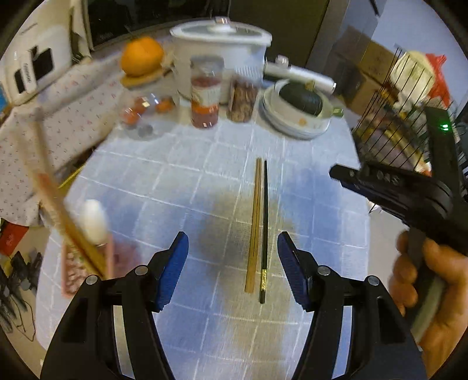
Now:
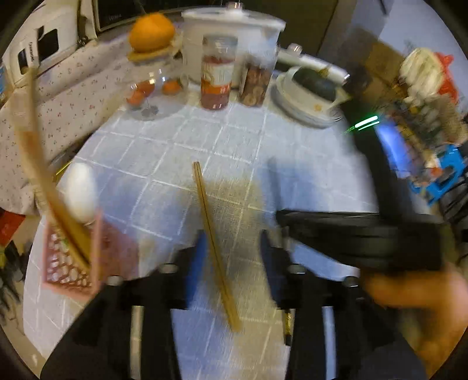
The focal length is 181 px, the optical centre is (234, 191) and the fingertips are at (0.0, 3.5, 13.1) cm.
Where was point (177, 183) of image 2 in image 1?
[172, 201]
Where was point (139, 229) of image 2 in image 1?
[142, 243]
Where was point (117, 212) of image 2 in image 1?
[121, 228]
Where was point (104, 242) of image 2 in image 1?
[115, 258]
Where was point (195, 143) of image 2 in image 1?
[187, 162]
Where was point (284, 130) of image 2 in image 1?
[270, 145]
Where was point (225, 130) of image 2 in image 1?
[215, 148]
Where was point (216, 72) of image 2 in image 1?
[204, 94]
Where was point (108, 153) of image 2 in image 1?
[109, 174]
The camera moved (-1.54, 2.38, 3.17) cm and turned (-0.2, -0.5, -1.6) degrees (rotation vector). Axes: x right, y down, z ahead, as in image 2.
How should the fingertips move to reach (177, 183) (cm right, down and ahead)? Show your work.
Match in image 1: (172, 201)
Lens distortion: small
Corrected for the turn = (172, 201) rotated by (0.2, 0.5, 1.6) degrees = (174, 199)
Shift in y = 199 - 183 = 16 px
Pixels from centre = 199 - 191 = 8 px
Depth = (focal length × move down - pixels from centre × move ahead) / shift = (181 × 2.38 - 8 × 3.17) / 16 = (430.78 - 25.36) / 16 = 405.42 / 16 = 25.3 cm
Right of the camera ≈ -8.3 cm
Down from the camera ≈ -1.1 cm
From the fingertips = (right, down, depth) - fingertips = (-8.3, -1.1, 25.3) - (0.0, 3.5, 13.1) = (-8.3, -4.6, 12.2) cm
Between the fingers? no
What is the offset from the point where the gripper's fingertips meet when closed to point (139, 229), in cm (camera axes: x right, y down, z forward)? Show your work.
Match in image 1: (142, 243)
Lens distortion: too large to triangulate
Estimated depth ≈ 20.6 cm
Right of the camera ≈ -12.2 cm
Down from the camera ≈ 4.9 cm
From the fingertips = (right, down, depth) - fingertips = (-12.2, 4.9, 20.6) - (0.0, 3.5, 13.1) = (-12.2, 1.4, 7.5) cm
Between the fingers? no
